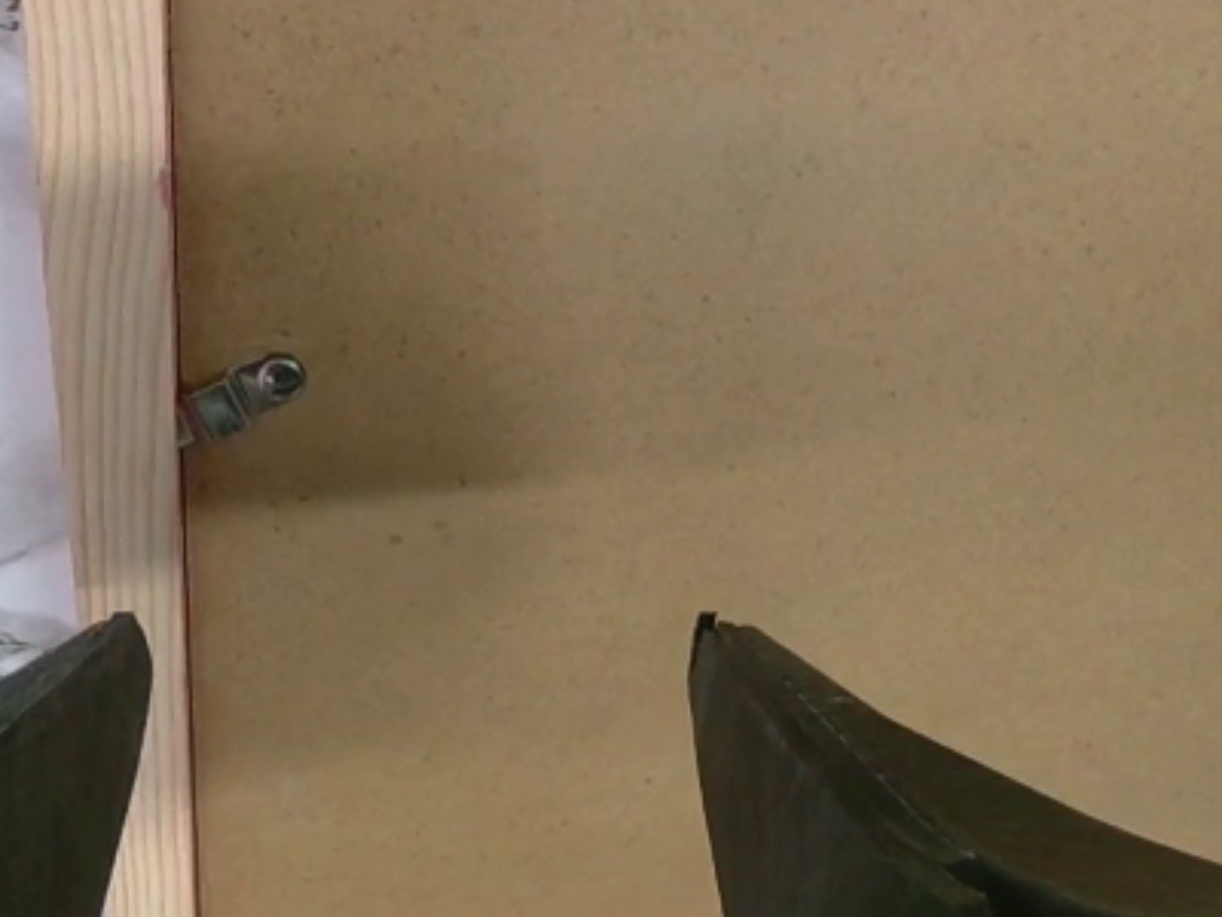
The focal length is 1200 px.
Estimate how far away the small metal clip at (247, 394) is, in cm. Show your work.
Physical size ~ 2.1 cm
Edges: (179, 429), (304, 366)
Apparent size = sqrt((304 - 179)**2 + (429 - 366)**2) = 140 px
Depth = focal length * physical size / apparent size = 1200 * 2.1 / 140 = 18.0 cm
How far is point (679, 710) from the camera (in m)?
0.227
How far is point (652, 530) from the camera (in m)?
0.204
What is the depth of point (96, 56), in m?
0.145
